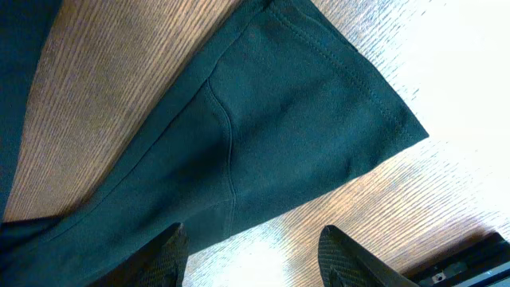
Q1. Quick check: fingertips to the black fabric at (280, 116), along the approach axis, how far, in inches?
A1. Roughly 3.3 in.

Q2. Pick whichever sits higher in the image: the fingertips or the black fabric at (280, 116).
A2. The black fabric at (280, 116).

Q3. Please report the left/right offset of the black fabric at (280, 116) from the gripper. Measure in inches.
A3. Right 0.7 in.

